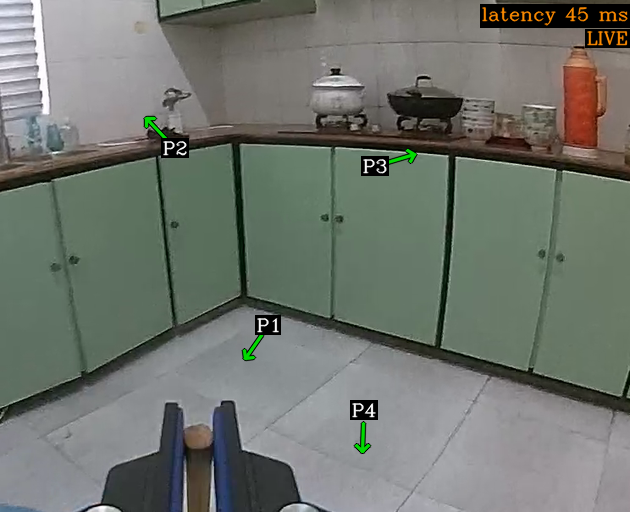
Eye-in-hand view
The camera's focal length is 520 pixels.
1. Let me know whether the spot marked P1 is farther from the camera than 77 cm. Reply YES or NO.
YES
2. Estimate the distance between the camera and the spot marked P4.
138 cm
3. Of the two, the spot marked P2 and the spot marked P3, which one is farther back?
the spot marked P2
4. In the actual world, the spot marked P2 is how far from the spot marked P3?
132 cm
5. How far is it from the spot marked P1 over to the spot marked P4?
66 cm
